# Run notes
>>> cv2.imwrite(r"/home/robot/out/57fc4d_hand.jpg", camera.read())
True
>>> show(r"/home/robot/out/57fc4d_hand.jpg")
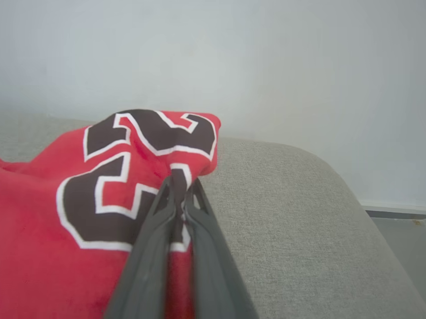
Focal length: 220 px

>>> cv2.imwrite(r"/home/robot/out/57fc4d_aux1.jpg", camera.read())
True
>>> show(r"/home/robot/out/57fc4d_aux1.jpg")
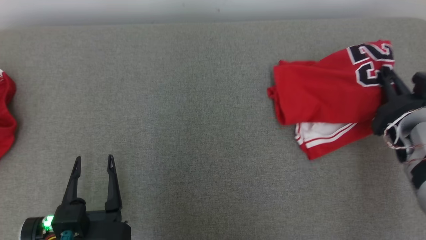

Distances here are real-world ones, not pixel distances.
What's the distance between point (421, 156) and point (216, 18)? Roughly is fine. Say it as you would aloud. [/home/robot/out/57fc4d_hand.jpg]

Sixty centimetres

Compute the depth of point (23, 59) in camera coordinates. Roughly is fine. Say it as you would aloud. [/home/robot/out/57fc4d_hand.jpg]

Thirty-three centimetres

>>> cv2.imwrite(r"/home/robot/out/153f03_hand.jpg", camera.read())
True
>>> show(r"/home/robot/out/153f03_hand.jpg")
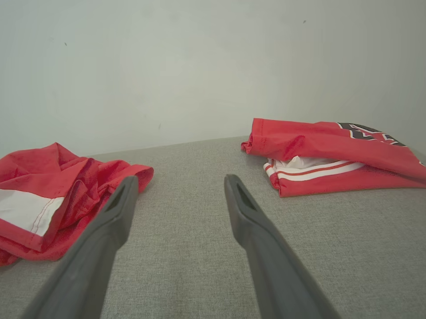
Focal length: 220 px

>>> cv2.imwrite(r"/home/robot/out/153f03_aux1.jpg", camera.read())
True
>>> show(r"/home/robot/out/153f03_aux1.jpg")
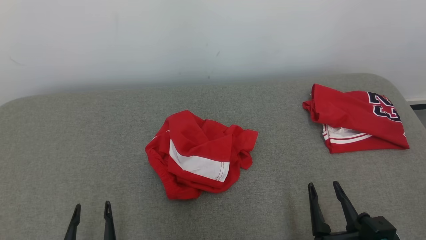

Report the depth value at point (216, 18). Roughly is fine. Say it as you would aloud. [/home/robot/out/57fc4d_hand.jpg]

Thirty-four centimetres

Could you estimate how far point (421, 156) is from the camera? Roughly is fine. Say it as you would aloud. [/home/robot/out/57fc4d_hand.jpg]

Fifty-seven centimetres

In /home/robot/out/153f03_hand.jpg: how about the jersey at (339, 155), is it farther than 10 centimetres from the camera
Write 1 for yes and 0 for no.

1

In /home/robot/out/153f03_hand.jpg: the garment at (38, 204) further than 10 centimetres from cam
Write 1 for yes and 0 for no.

1

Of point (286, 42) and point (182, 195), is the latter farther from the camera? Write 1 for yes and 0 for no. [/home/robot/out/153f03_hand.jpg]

0

